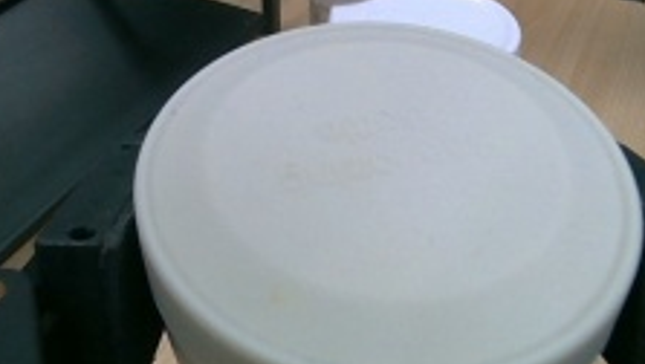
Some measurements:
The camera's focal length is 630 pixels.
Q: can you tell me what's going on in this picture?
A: a big off-white round lid or container with faint marks on top fills the view between dark gripper parts, with another white item and a wooden surface behind it.
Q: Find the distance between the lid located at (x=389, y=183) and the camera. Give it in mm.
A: About 71 mm.
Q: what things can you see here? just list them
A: round white lid or container, another white round item, black gripper parts, wooden surface
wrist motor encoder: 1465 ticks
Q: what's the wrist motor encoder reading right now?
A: the wrist motor encoder reads 1465 ticks.
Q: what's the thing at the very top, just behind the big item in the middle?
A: a white rounded object, maybe a lid
